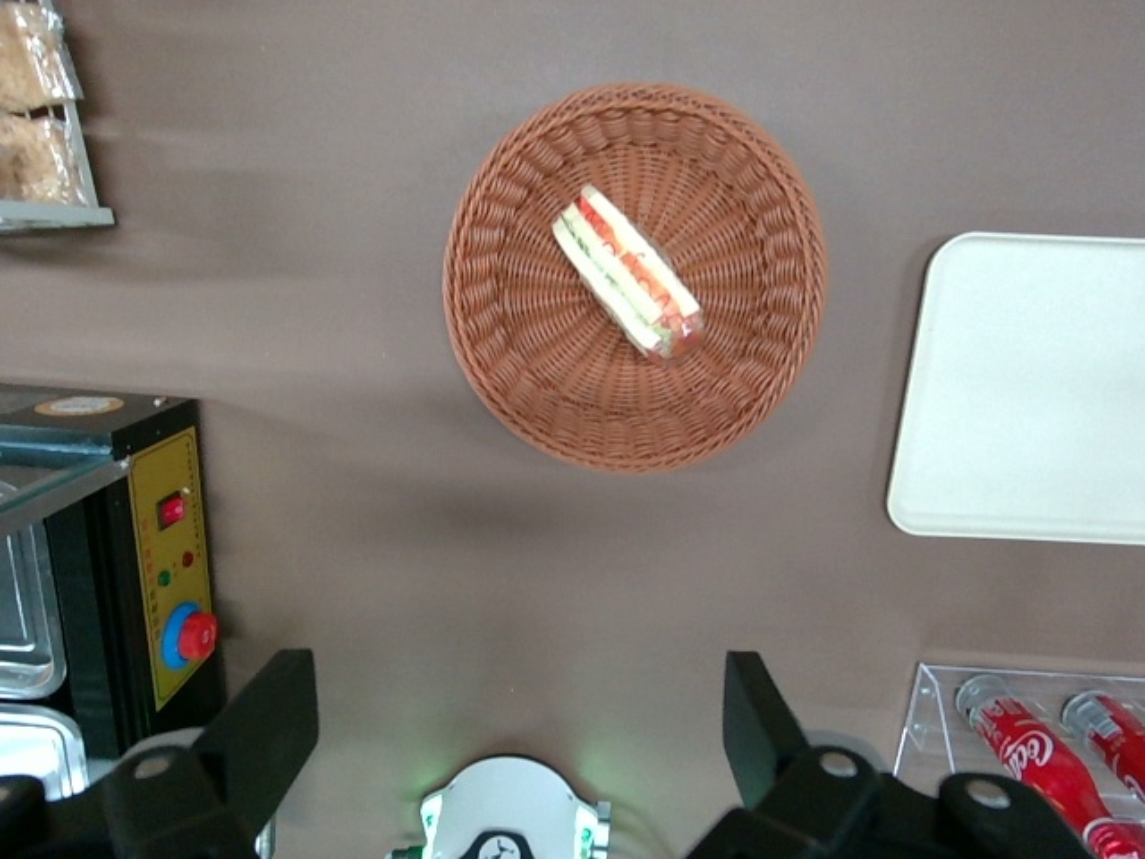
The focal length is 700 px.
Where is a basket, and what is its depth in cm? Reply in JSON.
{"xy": [519, 365], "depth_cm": 59.0}
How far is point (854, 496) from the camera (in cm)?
63.1
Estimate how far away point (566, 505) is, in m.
0.64
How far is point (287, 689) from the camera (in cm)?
13.4
